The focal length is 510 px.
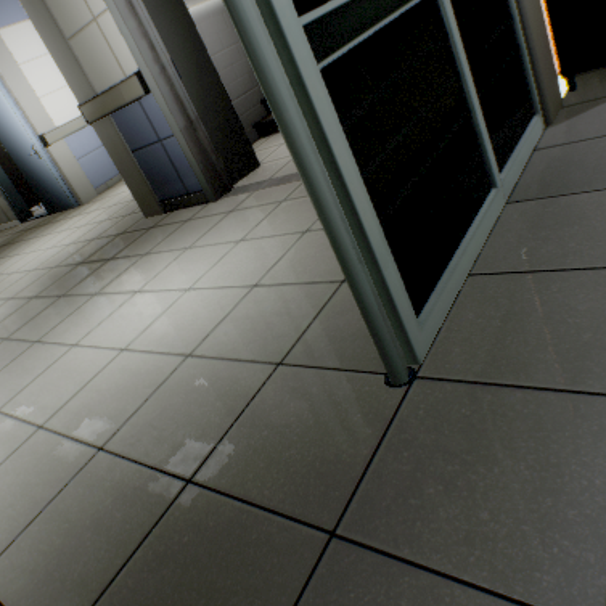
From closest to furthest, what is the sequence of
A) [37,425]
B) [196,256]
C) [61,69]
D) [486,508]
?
[486,508] → [37,425] → [196,256] → [61,69]

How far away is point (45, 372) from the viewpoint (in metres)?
2.59

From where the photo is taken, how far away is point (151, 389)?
2004mm

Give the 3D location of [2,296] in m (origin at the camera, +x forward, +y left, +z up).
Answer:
(4.50, 2.80, 0.06)

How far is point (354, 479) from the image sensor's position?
1.28 meters

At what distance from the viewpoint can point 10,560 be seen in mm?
1501

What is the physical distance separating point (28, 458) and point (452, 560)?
64.0 inches

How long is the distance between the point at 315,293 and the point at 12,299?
3.34 m

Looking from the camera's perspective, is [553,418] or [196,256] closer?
[553,418]

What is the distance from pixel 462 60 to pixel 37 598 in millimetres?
2129

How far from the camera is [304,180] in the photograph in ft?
3.89

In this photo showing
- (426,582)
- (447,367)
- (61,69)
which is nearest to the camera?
(426,582)

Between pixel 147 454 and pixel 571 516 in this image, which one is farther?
pixel 147 454

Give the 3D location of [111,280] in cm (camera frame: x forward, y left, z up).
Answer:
(348, 135, 16)

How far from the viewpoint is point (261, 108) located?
225 inches

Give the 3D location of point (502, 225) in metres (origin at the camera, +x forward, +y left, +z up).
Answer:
(1.99, -0.73, 0.29)

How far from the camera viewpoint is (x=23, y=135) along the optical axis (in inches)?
268

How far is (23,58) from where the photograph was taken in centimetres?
667

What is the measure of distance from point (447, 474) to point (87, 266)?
3670 millimetres

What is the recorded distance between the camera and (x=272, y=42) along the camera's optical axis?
1.10m

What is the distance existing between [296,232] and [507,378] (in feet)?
5.36

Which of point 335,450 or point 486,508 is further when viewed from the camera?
point 335,450

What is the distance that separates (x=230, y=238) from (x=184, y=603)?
2277 millimetres
